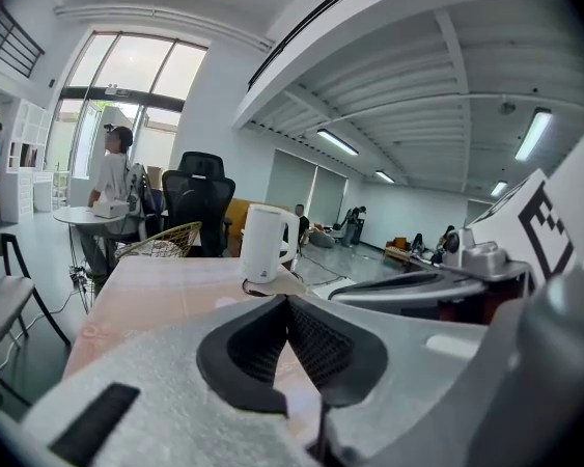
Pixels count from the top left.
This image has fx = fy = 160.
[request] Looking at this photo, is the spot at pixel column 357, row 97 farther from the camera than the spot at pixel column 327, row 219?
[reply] Nope
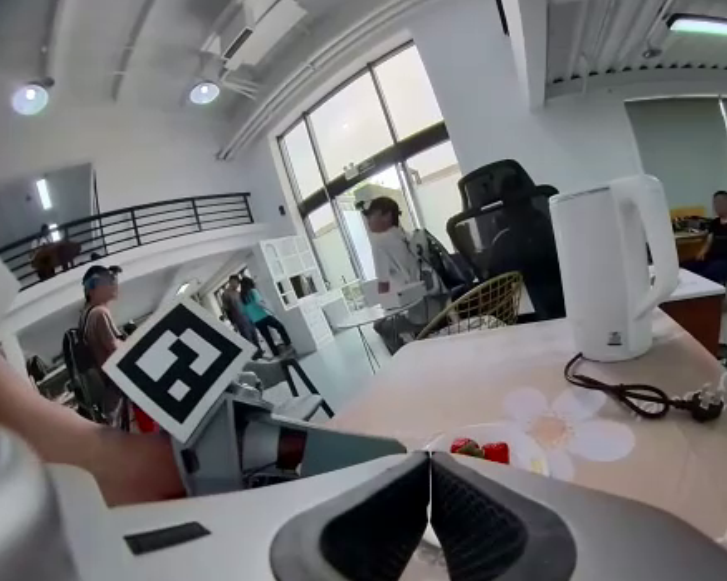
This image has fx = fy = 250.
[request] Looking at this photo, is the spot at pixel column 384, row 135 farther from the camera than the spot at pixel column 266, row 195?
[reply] Nope
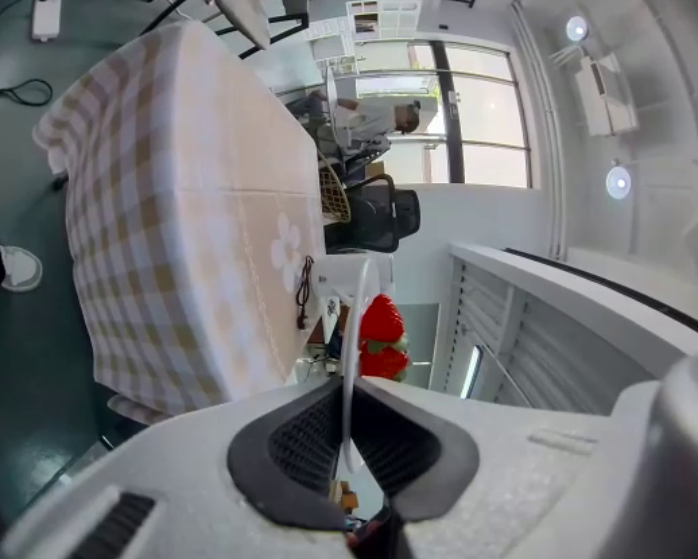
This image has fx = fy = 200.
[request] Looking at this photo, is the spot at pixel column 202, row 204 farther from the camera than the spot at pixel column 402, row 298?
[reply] Nope
